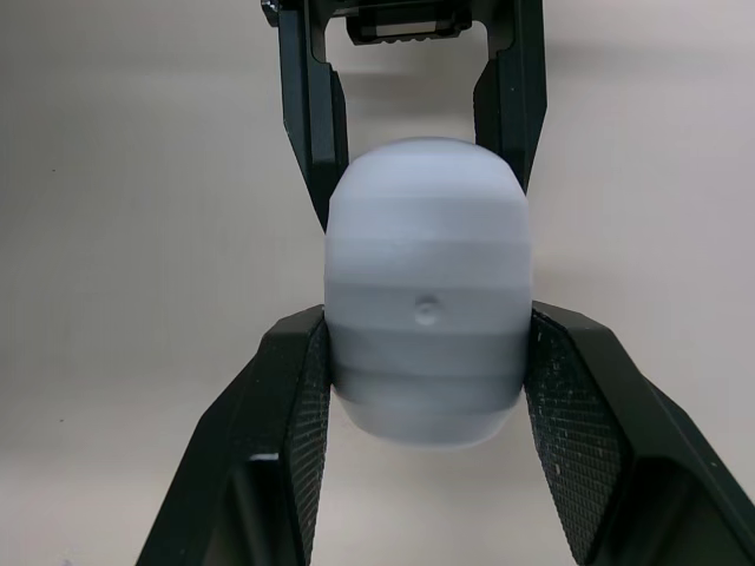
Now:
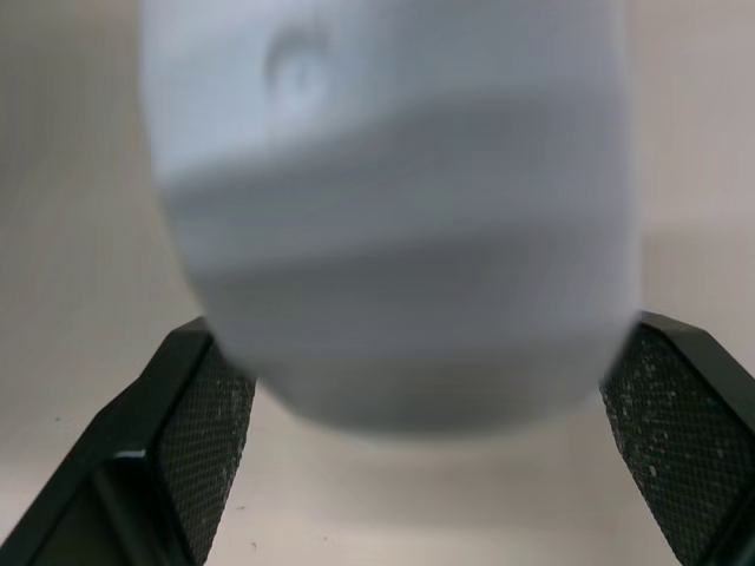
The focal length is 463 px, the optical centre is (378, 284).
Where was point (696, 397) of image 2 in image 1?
on the gripper
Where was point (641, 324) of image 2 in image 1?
on the gripper
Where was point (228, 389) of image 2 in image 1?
on the gripper
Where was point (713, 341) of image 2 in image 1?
on the gripper
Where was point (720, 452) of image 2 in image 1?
on the gripper
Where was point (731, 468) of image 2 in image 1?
on the gripper
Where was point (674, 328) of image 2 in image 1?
on the gripper
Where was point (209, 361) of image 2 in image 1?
on the gripper
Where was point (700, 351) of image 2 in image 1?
on the gripper
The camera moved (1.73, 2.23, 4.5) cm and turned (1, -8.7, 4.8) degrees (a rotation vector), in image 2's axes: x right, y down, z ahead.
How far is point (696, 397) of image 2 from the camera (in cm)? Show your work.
Match in image 1: it moves with the camera, so can't triangulate
Depth by eye ≈ 6.4 cm
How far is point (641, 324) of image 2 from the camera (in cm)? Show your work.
Match in image 1: it moves with the camera, so can't triangulate
Depth by eye ≈ 7.6 cm
